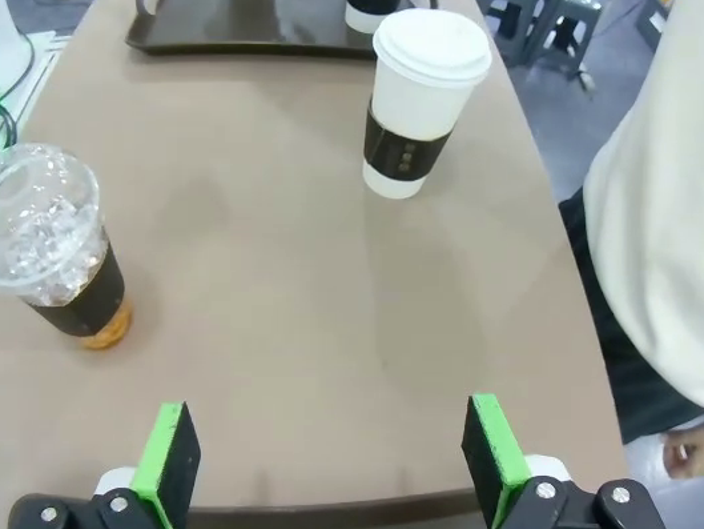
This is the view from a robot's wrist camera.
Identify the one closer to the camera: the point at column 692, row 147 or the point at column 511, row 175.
the point at column 692, row 147

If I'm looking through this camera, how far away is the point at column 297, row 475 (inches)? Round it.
13 inches

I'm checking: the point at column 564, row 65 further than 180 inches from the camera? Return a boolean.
false

